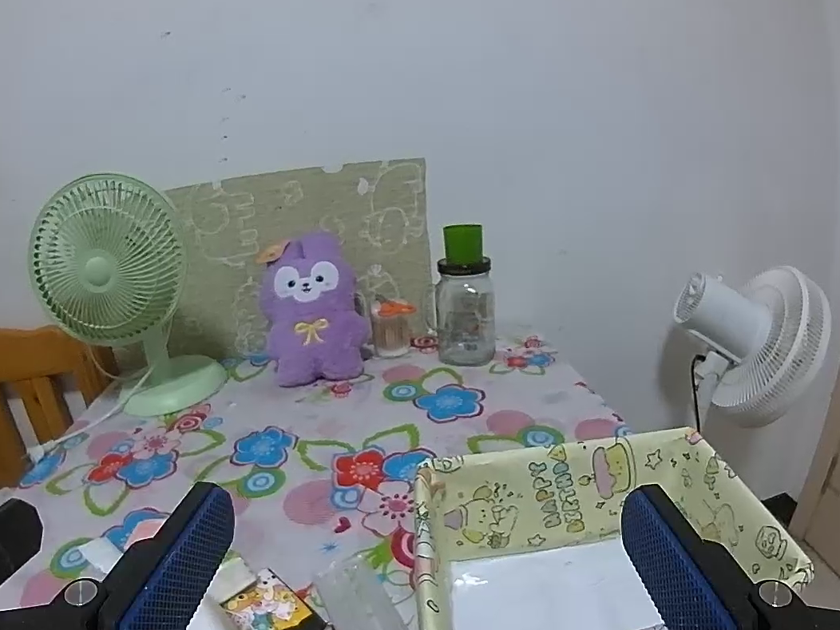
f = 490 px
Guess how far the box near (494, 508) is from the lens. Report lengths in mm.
310 millimetres

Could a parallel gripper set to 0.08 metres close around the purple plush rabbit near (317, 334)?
nope

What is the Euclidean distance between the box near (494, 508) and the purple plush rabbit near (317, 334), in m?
0.400 metres

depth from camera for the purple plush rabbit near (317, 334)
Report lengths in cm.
64.0 centimetres

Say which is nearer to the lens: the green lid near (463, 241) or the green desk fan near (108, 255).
the green desk fan

